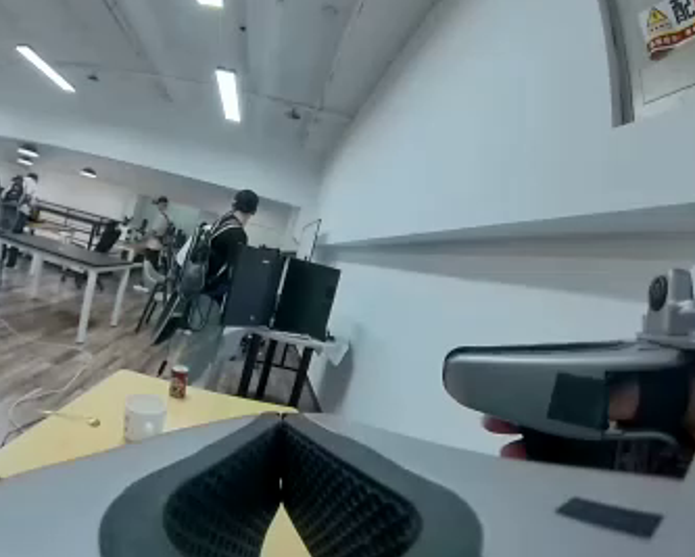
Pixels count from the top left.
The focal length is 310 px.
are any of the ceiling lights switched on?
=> yes, several are on
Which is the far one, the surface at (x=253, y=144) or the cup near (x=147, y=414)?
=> The surface at (x=253, y=144).
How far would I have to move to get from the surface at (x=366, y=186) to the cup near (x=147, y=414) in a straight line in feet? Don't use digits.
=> Seven feet.
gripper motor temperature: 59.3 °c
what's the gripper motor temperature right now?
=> the gripper motor is at 59.3 °c.
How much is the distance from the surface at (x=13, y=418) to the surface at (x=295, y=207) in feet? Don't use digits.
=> Fifteen feet.
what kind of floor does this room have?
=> it looks like a wood-style plank floor.
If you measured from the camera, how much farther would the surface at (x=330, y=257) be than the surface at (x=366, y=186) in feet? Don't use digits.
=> Four feet.
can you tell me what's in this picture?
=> a gripper is held over a yellow table with a white mug and a small can on it, in a big white room with people, desks and black computer-like boxes in the background.
